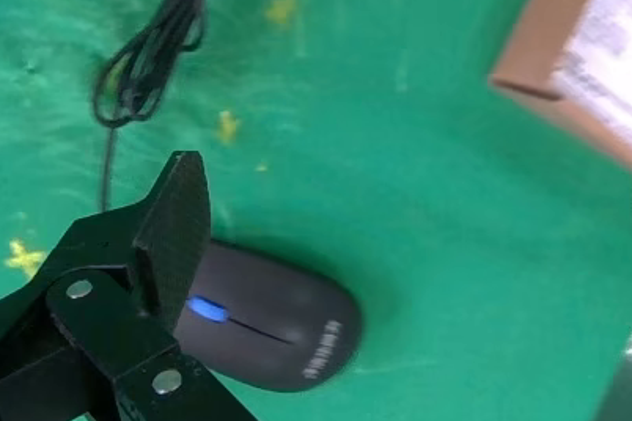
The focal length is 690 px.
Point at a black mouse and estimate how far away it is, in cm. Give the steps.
Position in the image: (266, 318)
Opposite edges: (250, 384), (293, 264)
Size in the image = sqrt((293 - 250)^2 + (384 - 264)^2) = 127 px
Actual size: about 6.1 cm
Depth = focal length * actual size / size in the image = 690 * 6.1 / 127 = 33.1 cm
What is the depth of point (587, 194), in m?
0.410
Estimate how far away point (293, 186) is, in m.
0.321
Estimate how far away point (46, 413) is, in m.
0.097
